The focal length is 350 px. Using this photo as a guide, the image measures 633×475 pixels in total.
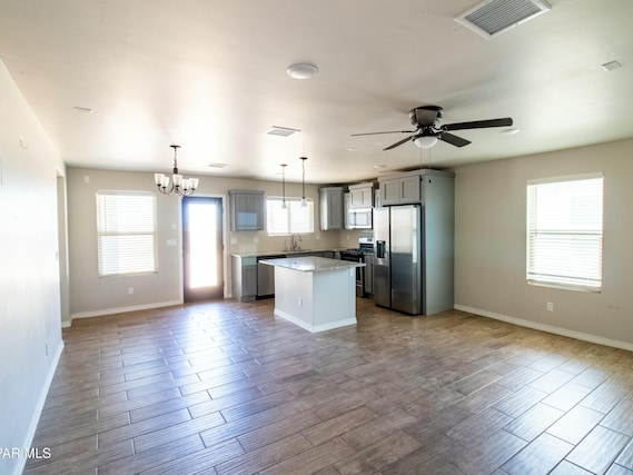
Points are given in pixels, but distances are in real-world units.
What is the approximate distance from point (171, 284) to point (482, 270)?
567 cm

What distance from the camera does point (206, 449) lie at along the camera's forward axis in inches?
95.8

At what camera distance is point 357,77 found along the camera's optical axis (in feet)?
7.77

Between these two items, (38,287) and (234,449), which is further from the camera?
(38,287)

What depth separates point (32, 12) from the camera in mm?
1678

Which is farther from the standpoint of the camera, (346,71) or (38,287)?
(38,287)

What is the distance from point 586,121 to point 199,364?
4820 mm

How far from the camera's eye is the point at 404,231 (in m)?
5.80

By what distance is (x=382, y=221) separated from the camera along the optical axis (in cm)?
625

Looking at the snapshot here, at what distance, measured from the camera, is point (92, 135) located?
3862 millimetres

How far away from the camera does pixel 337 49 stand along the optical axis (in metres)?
1.99

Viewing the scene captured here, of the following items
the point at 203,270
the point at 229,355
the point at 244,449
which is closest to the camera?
the point at 244,449

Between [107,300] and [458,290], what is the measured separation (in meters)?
6.18

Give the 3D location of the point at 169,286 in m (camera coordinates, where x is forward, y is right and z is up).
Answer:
(6.75, -2.81, -0.94)

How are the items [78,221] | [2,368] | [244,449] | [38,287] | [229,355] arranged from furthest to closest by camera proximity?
[78,221]
[229,355]
[38,287]
[244,449]
[2,368]

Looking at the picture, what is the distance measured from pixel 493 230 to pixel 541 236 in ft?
2.27

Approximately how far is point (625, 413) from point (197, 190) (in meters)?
6.87

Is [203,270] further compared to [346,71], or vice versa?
[203,270]

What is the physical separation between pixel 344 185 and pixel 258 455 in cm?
678

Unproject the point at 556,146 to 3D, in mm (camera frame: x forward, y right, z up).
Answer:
(4412, 3156, 1198)

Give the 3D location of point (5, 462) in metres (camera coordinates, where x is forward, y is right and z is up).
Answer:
(1.97, -1.71, -1.24)

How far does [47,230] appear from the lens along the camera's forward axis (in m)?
3.62

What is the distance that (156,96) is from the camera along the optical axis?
274 cm
